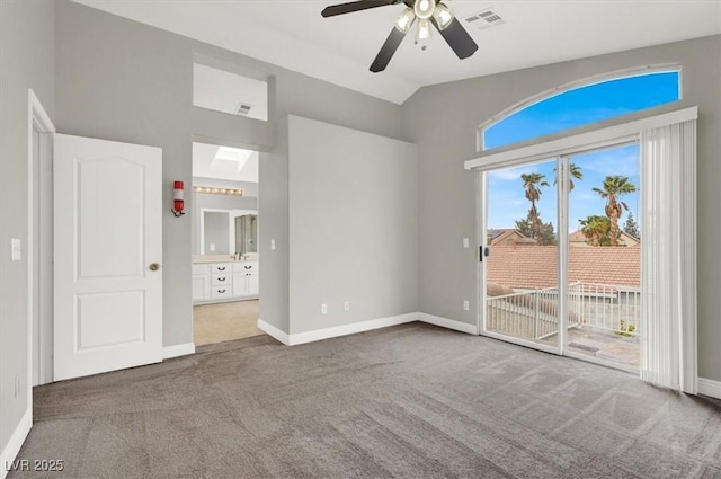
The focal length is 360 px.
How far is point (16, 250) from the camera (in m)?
2.162
